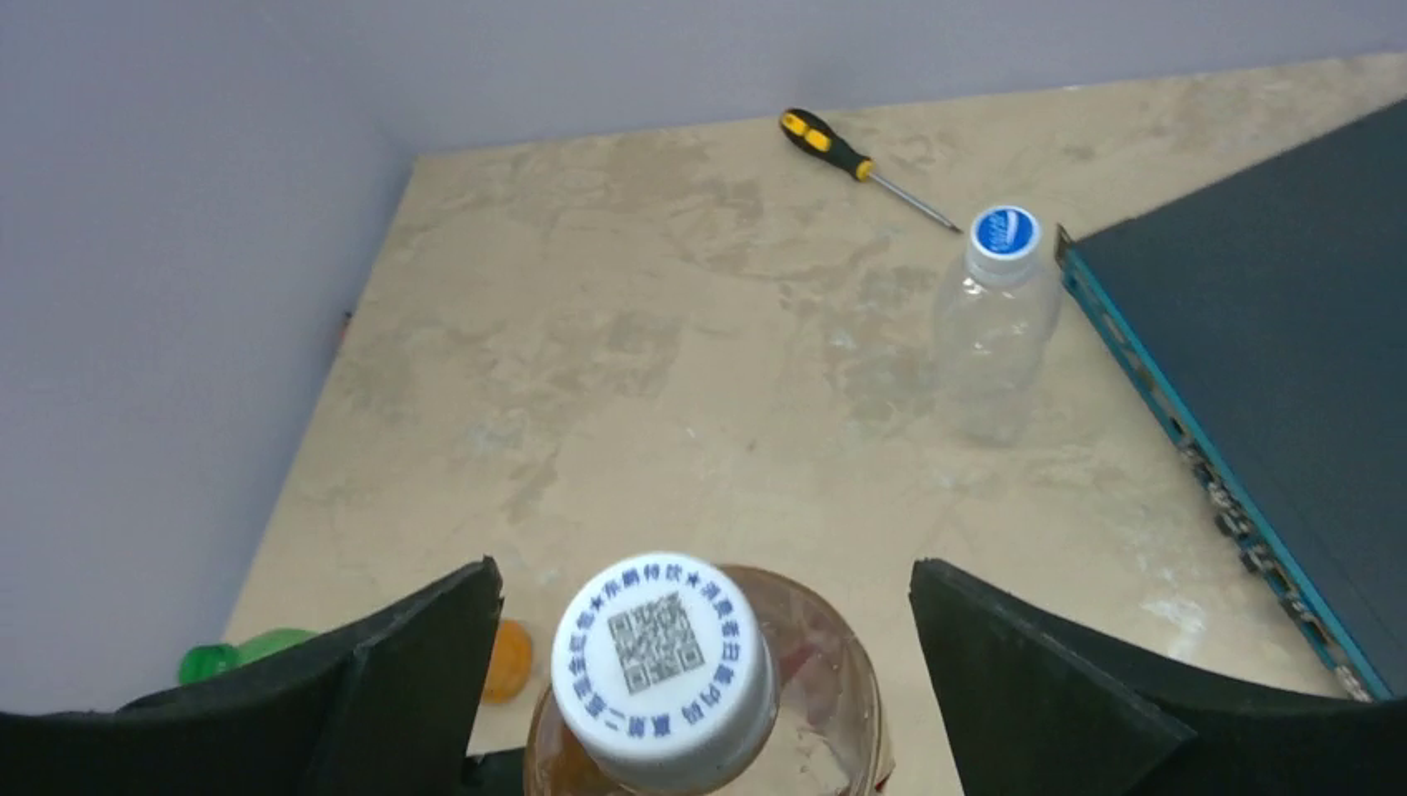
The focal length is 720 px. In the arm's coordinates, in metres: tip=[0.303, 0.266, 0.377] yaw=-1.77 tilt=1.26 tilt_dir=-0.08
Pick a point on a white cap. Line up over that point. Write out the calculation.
White cap: at (661, 662)
Spot straight below the gripper: (915, 728)
Offset right in the picture ≈ 0.009 m (as if seen from straight overhead; perspective puts the point's pixel left of the landing spot)
Offset up in the picture ≈ -0.022 m (as if seen from straight overhead; perspective puts the point's pixel above the landing spot)
Picture right, in the arm's axes = (cos(yaw), sin(yaw)) = (cos(-1.77), sin(-1.77)) = (-0.198, -0.980)
Picture up, in the arm's axes = (-sin(yaw), cos(yaw)) = (0.980, -0.198)
Move = offset right × picture right + offset up × picture up = 0.009 × (-0.198, -0.980) + (-0.022) × (0.980, -0.198) = (-0.023, -0.004) m
New position = tip + move = (0.303, 0.266) + (-0.023, -0.004) = (0.280, 0.262) m
Distance to move = √((-0.023)² + (-0.004)²) = 0.023 m
Lined up before moving (within 0.02 m)? 0.023 ≥ 0.02, so no
